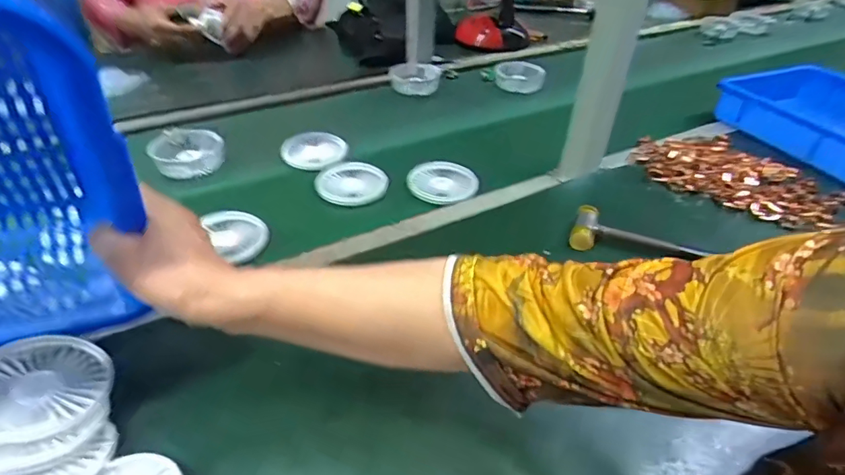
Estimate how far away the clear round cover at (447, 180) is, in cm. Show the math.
Opposite edges: (405, 183), (479, 183)
Actual span ≈ 9.9 cm
Apparent span = 479 - 405 = 74 px
Focal length ≈ 480 px
Distance from the camera = focal length × actual span / apparent span = 480 × 9.9 / 74 = 64.2 cm
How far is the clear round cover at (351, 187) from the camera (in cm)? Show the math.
Opposite edges: (313, 184), (389, 184)
Actual span ≈ 10.0 cm
Apparent span = 389 - 313 = 76 px
Distance from the camera = focal length × actual span / apparent span = 480 × 10.0 / 76 = 63.2 cm
